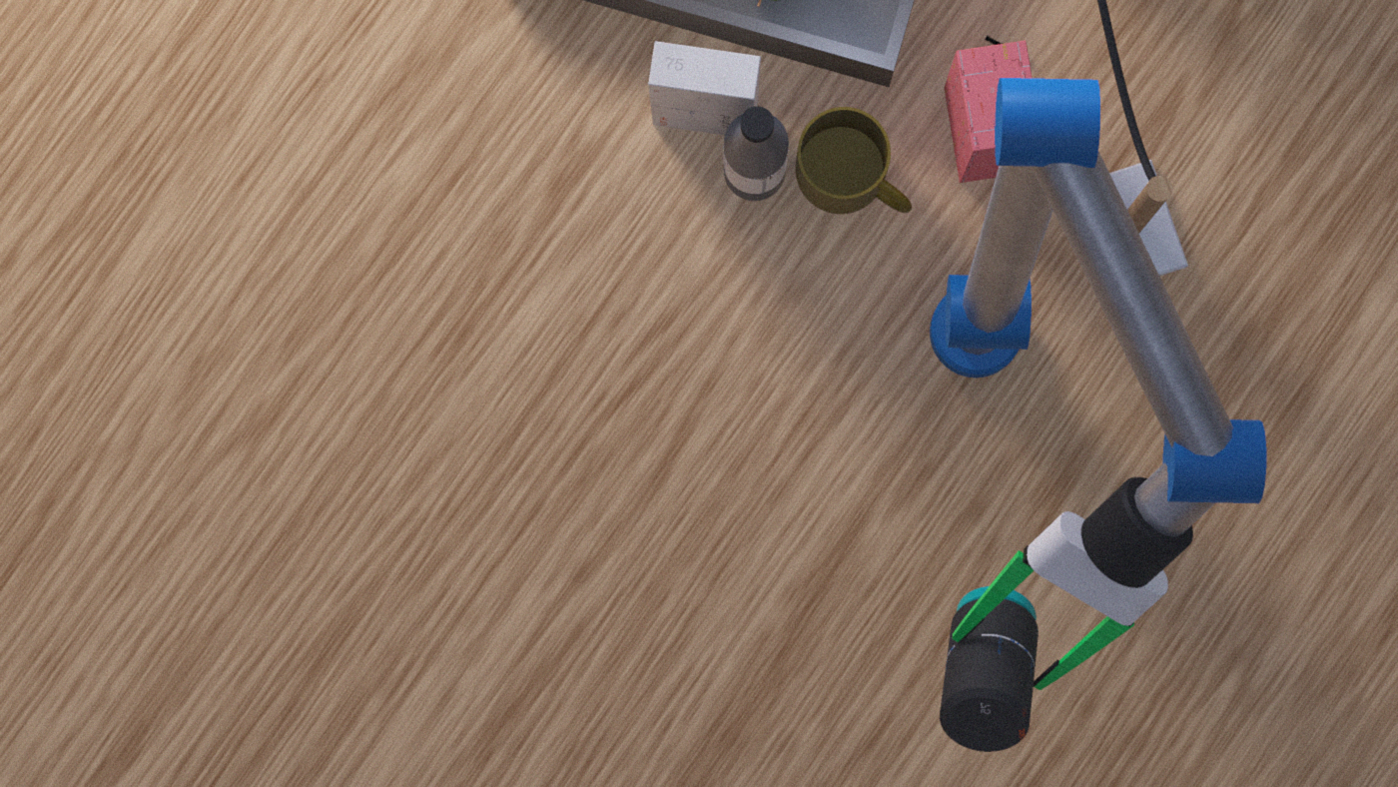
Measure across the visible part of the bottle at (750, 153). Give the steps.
True span ≈ 5.8 cm
Edge pixels: (724, 153), (787, 153)
Apparent span = 787 - 724 = 63 px
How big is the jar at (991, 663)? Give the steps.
True span ≈ 12.8 cm
Edge pixels: (980, 750), (999, 604)
Apparent span = √((999 - 980)² + (750 - 604)²) = 147 px
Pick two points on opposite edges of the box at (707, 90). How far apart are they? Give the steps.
True span ≈ 9.9 cm
Edge pixels: (649, 82), (757, 97)
Apparent span = √((757 - 649)² + (97 - 82)²) = 109 px
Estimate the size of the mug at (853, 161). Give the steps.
True span ≈ 10.0 cm
Edge pixels: (853, 108), (853, 212)
Apparent span = 212 - 108 = 104 px
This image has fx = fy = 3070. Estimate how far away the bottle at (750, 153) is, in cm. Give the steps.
Depth = focal length · true span / apparent span = 3070 · 5.8 / 63 = 282.6 cm
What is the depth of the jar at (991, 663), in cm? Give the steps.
Depth = focal length · true span / apparent span = 3070 · 12.8 / 147 = 267.3 cm
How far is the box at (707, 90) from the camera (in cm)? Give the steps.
Depth = focal length · true span / apparent span = 3070 · 9.9 / 109 = 278.8 cm
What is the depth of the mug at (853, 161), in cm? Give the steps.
Depth = focal length · true span / apparent span = 3070 · 10.0 / 104 = 295.2 cm
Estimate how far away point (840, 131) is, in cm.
296.5
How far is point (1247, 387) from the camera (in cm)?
293.8
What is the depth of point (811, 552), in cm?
292.3
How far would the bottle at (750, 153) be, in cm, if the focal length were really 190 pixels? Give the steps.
Depth = focal length · true span / apparent span = 190 · 5.8 / 63 = 17.5 cm
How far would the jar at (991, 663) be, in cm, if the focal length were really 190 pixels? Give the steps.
Depth = focal length · true span / apparent span = 190 · 12.8 / 147 = 16.5 cm
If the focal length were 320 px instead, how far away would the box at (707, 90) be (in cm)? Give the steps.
Depth = focal length · true span / apparent span = 320 · 9.9 / 109 = 29.1 cm
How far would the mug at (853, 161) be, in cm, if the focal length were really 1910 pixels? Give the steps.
Depth = focal length · true span / apparent span = 1910 · 10.0 / 104 = 183.7 cm
